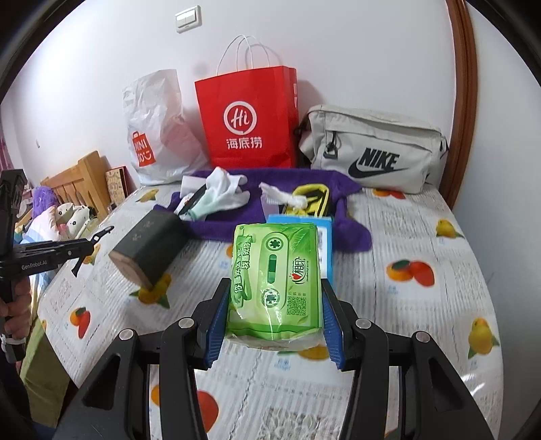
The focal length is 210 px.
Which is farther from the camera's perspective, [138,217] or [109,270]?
[138,217]

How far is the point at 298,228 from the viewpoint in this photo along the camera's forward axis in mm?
124

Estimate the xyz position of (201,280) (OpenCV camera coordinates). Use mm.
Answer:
(-108, 73, 286)

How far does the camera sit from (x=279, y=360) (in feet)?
0.627

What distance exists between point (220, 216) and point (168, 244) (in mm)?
122

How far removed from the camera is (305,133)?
19.03 inches

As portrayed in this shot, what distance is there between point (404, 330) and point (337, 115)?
0.421 m

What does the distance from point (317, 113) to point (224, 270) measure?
380 mm

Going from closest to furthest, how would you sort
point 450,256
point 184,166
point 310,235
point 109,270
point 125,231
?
point 310,235
point 450,256
point 109,270
point 125,231
point 184,166

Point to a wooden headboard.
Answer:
(81, 179)

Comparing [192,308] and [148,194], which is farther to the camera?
[148,194]

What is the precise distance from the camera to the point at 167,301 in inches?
10.10

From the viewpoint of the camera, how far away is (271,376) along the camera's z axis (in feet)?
0.582

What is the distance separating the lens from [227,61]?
0.437m

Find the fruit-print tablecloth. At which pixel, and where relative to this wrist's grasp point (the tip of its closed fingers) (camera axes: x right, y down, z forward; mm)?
[405,304], offset (170, 61, 93)

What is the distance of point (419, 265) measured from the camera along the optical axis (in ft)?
0.870

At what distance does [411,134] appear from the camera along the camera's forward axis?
36.3 centimetres

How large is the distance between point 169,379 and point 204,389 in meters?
0.179

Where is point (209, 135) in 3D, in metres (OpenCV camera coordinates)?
(-0.173, -0.248, 0.488)

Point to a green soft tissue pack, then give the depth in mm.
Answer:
[277, 260], 112 mm
